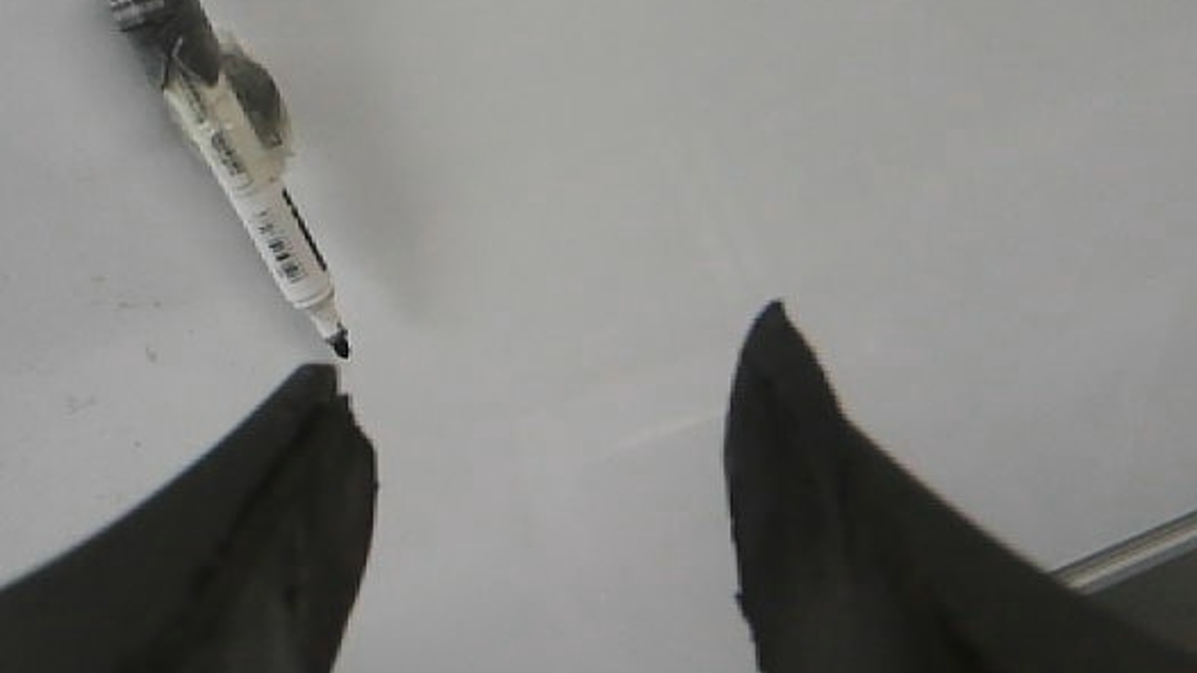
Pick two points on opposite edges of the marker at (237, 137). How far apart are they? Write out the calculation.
Real size: about 2.6 cm
Opposite edges: (203, 158), (283, 109)
Size in pixels = sqrt((283 - 203)^2 + (158 - 109)^2) = 94 px
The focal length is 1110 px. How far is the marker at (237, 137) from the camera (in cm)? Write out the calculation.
Distance from the camera = focal length * real size / size in pixels = 1110 * 2.6 / 94 = 30.7 cm
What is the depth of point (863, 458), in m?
0.097
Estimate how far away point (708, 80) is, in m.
0.354
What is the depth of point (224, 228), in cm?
33.2
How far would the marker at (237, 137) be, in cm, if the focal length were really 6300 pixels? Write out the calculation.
Distance from the camera = focal length * real size / size in pixels = 6300 * 2.6 / 94 = 174.3 cm
